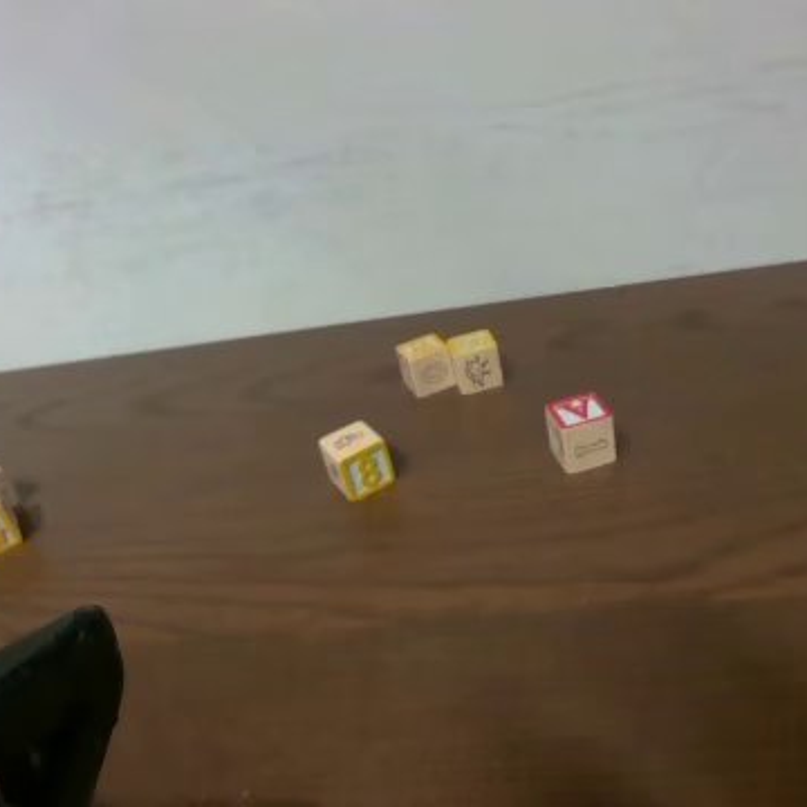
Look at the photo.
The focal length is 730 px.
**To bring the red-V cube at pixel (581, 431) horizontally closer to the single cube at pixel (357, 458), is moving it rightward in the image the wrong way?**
yes

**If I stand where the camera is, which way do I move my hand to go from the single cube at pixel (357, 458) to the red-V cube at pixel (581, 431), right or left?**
right

